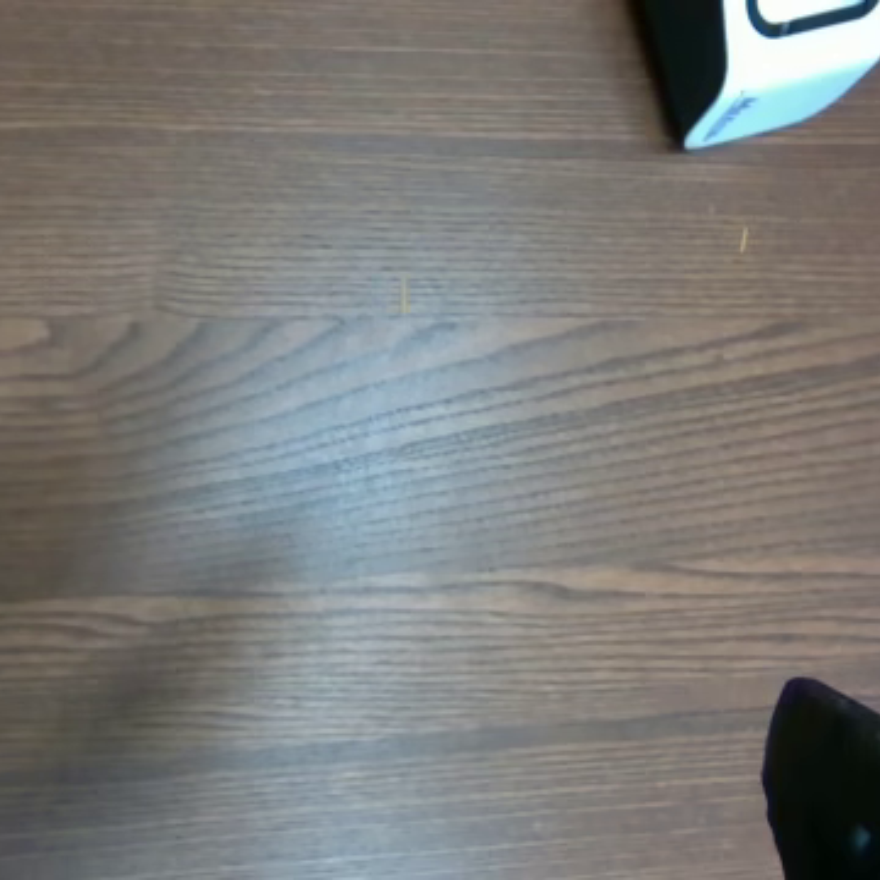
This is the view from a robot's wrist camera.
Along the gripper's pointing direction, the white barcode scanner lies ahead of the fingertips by 31.6 cm.
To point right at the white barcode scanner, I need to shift 18.6 cm right and 7.1 cm up.
